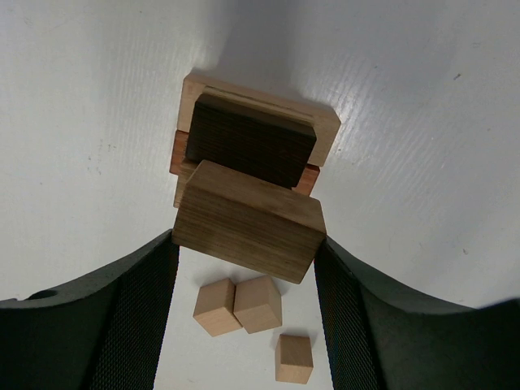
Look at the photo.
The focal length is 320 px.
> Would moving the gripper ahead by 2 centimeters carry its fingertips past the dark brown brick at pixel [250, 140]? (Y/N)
N
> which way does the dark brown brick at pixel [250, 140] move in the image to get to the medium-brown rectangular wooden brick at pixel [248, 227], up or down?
down
